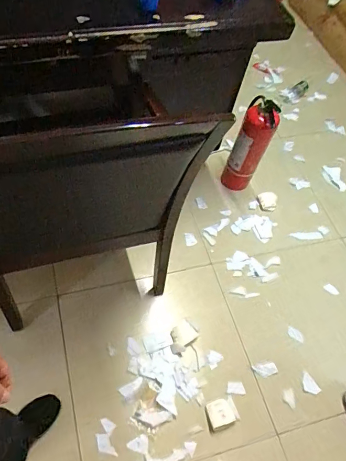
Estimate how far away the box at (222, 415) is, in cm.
114.2
